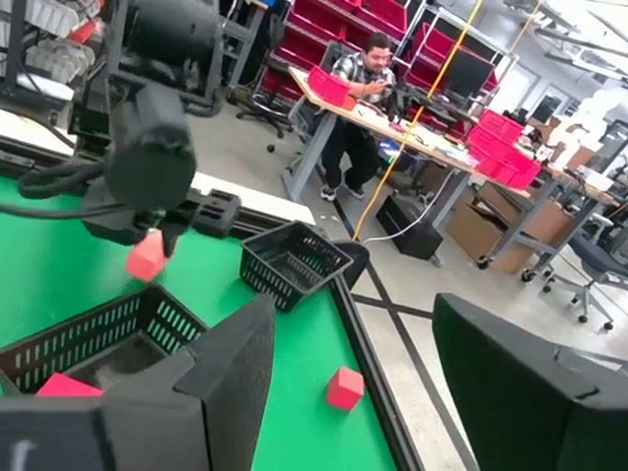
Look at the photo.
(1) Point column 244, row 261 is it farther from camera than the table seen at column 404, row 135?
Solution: Nope
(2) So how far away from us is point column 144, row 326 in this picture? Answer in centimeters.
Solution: 41.4 cm
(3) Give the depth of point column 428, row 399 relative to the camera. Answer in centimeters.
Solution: 187.2 cm
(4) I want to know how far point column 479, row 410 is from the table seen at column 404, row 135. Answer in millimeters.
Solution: 2689 mm
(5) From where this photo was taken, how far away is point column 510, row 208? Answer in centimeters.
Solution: 352.1 cm
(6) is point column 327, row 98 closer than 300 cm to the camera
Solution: Yep
